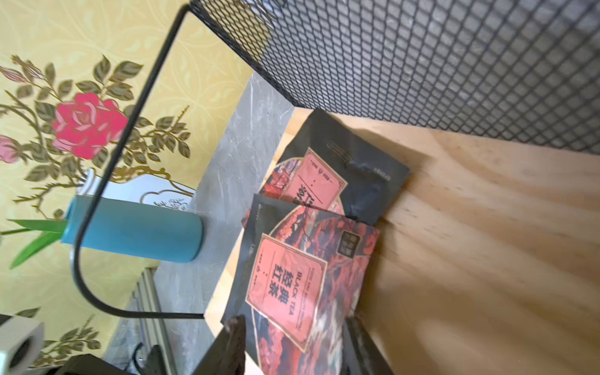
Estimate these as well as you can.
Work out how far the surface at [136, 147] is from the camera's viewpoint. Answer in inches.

21.8 inches

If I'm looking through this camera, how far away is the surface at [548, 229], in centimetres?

7.8 centimetres

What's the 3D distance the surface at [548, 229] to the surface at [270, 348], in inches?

4.0 inches

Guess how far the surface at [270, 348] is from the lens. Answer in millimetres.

106 millimetres

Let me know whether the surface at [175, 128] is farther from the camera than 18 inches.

yes

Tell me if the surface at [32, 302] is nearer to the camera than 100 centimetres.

yes

